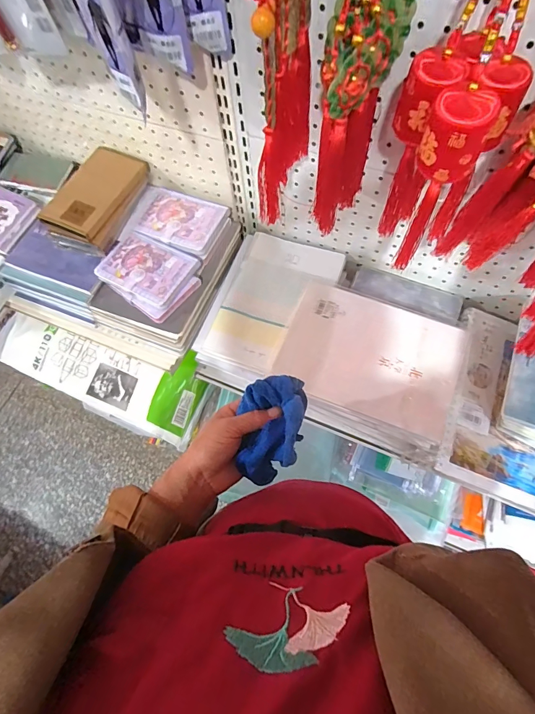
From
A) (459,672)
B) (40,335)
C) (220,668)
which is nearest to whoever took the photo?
(459,672)

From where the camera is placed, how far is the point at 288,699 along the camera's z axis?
0.586ft

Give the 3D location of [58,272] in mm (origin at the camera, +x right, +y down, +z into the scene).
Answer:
(-374, -151, 688)

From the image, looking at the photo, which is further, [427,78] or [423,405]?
[423,405]

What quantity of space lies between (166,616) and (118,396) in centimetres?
74.0

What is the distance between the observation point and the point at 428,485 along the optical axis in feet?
2.54

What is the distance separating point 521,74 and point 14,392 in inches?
69.82

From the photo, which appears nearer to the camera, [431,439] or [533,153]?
[533,153]

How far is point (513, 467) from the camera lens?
562 mm

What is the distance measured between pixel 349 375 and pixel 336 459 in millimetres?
309

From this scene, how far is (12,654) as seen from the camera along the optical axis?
18.7cm

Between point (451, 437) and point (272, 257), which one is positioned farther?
point (272, 257)

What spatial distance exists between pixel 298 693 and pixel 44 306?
799 mm

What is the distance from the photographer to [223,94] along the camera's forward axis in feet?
1.78

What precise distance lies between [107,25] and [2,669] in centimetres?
47.3

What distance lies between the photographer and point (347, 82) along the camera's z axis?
1.042ft

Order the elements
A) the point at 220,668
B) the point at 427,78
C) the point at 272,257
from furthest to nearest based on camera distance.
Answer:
1. the point at 272,257
2. the point at 427,78
3. the point at 220,668

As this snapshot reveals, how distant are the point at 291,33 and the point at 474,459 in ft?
1.88

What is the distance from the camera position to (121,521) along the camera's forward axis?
375 mm

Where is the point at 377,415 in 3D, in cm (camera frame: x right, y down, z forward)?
(15.3, 8.2, 52.6)

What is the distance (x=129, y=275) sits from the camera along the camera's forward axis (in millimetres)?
644

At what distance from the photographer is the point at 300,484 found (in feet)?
1.63

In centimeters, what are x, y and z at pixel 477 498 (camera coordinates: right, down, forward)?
(43.9, 29.7, 79.0)
